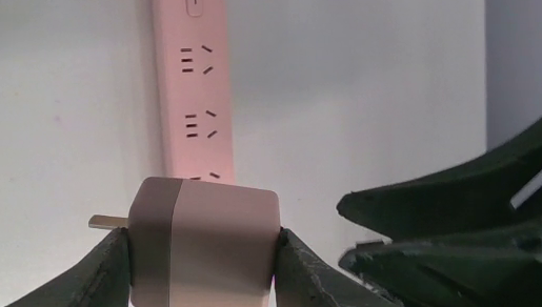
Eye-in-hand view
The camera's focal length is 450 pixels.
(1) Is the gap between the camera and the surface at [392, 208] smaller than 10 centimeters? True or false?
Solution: False
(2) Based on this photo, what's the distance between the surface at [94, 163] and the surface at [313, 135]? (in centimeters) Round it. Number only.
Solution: 21
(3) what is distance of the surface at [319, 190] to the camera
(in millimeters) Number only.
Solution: 438
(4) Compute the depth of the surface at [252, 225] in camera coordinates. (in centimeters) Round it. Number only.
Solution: 13
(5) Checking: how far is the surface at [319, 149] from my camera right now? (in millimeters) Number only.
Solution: 433
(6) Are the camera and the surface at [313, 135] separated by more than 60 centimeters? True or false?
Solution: False
